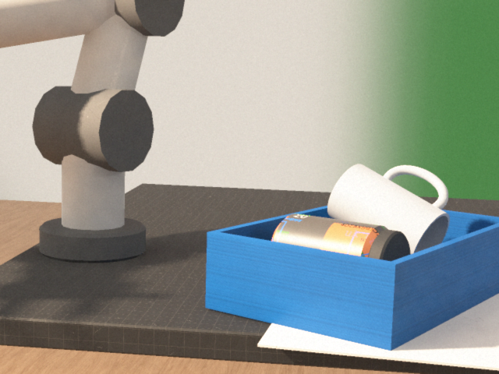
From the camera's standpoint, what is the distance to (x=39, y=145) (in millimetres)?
1090

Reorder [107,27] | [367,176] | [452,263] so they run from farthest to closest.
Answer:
[107,27]
[367,176]
[452,263]

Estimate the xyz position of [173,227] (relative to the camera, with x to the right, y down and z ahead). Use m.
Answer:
(-0.109, 0.059, 1.295)

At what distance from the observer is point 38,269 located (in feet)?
3.343

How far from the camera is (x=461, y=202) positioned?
5.300 ft

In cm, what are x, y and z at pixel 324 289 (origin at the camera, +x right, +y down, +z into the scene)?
(6.6, 9.0, 79.6)

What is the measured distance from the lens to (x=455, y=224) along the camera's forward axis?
1.030m

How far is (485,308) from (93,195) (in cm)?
46.8

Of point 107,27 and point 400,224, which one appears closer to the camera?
point 400,224

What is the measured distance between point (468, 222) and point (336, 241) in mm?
235

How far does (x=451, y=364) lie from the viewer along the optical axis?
738mm

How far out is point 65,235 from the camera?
1.056 metres

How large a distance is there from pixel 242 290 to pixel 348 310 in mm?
114

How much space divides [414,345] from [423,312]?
0.137ft

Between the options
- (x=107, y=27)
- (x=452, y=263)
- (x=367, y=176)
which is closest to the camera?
(x=452, y=263)

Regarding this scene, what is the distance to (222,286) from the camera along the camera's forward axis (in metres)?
0.863

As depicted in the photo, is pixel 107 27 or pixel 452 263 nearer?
pixel 452 263

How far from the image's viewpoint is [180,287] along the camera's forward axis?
3.159ft

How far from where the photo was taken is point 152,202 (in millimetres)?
1516

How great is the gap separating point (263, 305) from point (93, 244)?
0.967ft

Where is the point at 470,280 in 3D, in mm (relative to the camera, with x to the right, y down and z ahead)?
(220, 93, 898)

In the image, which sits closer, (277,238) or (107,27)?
(277,238)

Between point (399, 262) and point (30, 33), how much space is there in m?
0.519
